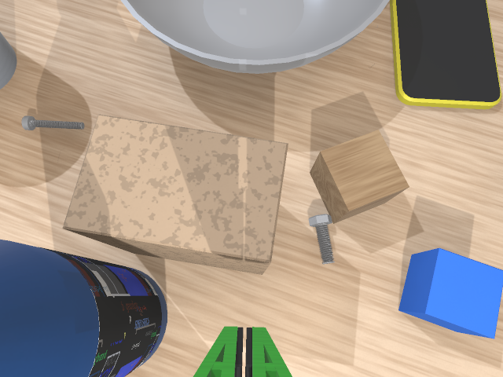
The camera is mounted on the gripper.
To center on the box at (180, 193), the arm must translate left.
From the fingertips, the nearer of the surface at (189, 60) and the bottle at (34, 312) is the bottle at (34, 312).
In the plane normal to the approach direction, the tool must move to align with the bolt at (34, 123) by 142 mm to the left and 72 mm up.
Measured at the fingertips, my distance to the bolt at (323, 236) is 126 mm.
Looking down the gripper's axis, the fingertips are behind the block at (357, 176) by 103 mm.
